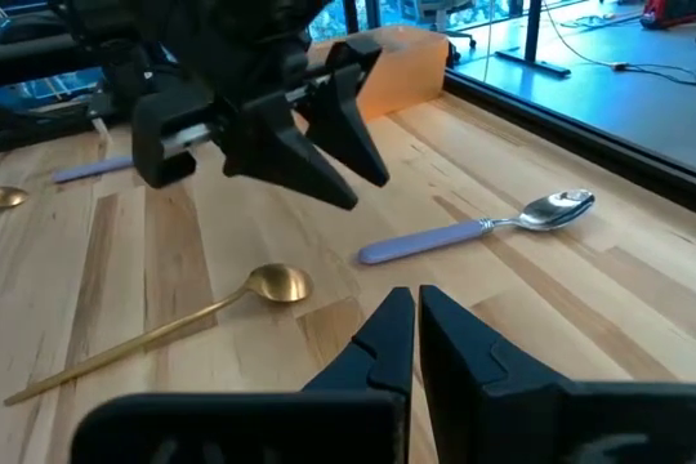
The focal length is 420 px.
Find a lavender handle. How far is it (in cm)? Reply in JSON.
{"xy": [393, 249], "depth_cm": 28.6}
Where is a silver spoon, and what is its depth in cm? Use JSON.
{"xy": [560, 208], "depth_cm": 28.6}
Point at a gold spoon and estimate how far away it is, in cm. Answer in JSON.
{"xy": [279, 282], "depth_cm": 26.4}
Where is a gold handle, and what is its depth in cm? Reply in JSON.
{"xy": [101, 360], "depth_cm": 24.3}
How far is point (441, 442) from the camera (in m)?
0.08
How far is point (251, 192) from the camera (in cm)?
38.2
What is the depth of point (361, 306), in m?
0.26
